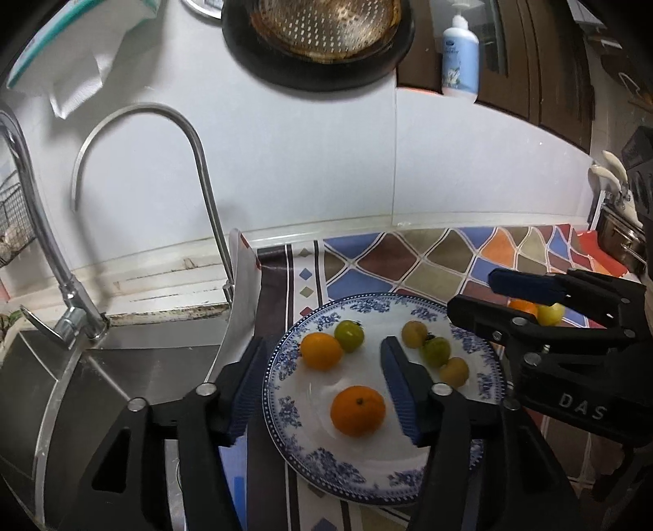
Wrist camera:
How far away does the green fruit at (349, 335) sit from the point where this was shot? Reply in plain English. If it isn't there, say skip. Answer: That's 220 millimeters.
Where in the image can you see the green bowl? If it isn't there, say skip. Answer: skip
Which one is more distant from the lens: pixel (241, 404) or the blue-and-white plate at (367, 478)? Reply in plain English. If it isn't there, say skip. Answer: The more distant is the blue-and-white plate at (367, 478).
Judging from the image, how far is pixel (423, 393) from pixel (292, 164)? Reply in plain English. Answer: They're about 290 millimeters apart.
